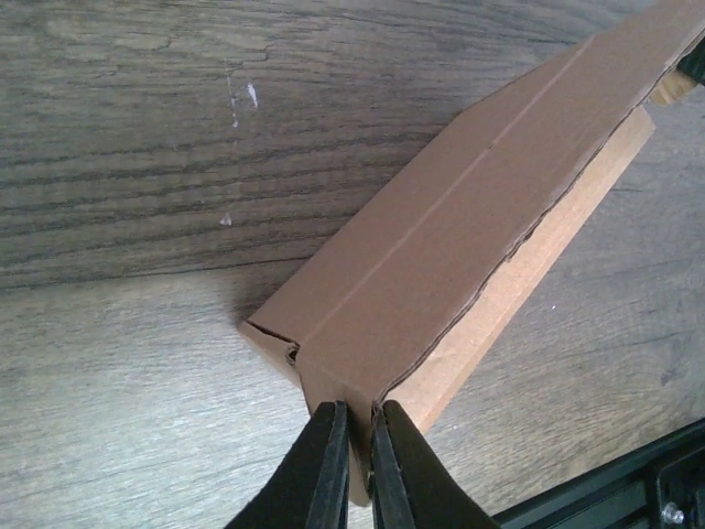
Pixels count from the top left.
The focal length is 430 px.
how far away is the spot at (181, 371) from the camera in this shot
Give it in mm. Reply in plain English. The estimated depth of the spot at (181, 371) from the camera is 199 mm.
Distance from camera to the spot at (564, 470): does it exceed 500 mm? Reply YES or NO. NO
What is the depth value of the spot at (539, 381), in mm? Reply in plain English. The spot at (539, 381) has a depth from the camera of 286 mm.
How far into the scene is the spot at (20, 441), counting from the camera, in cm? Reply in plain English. Relative to the camera, the spot at (20, 441) sits at a depth of 17 cm.
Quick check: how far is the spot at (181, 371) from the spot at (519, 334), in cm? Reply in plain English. Between the spot at (181, 371) and the spot at (519, 334), the distance is 20 cm.
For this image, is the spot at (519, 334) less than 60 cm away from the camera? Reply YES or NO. YES
